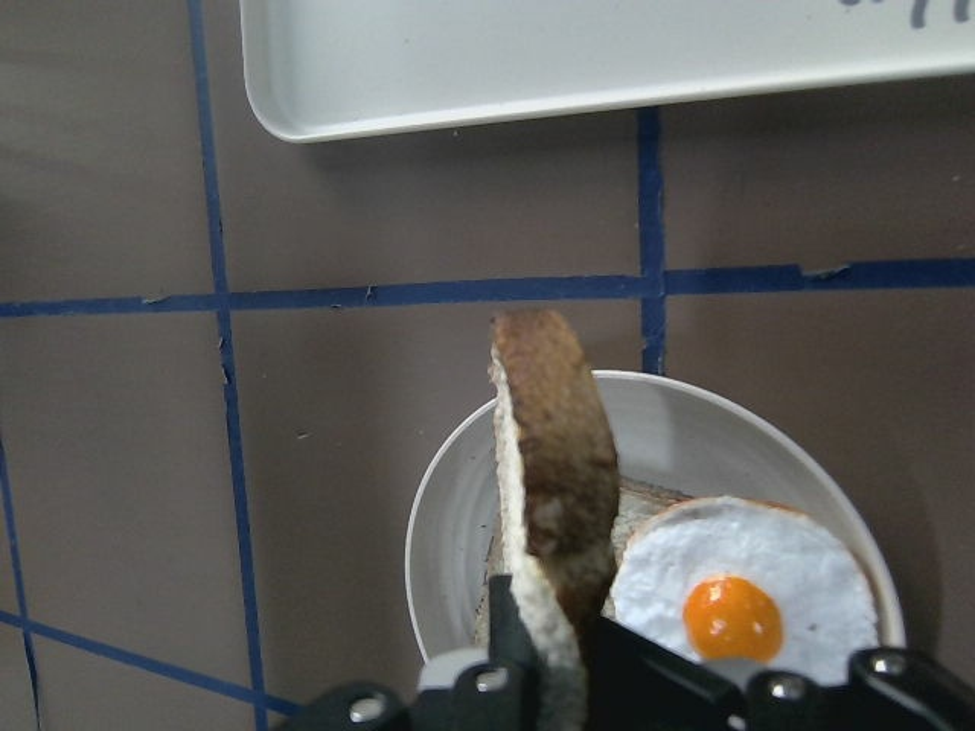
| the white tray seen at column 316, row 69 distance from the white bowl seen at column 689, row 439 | 0.24 metres |
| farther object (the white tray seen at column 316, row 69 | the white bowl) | the white tray |
